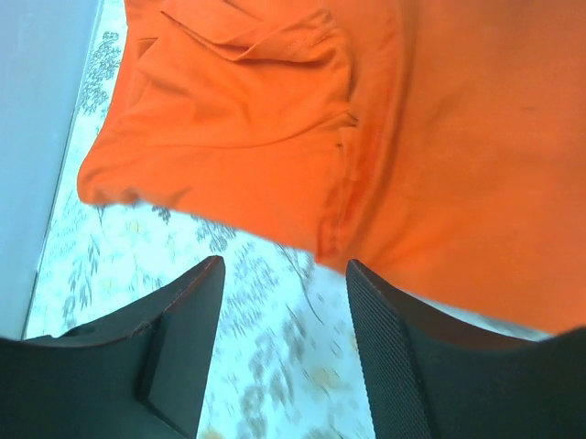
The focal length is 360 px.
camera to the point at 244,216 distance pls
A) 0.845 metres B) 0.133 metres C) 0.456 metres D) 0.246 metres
D
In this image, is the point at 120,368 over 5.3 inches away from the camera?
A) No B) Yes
A
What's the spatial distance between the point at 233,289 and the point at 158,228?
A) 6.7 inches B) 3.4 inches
B
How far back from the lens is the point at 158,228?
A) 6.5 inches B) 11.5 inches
B
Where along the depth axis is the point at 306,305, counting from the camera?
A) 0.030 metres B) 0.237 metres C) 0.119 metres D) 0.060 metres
B
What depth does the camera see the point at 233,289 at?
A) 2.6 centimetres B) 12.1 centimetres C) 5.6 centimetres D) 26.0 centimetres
D
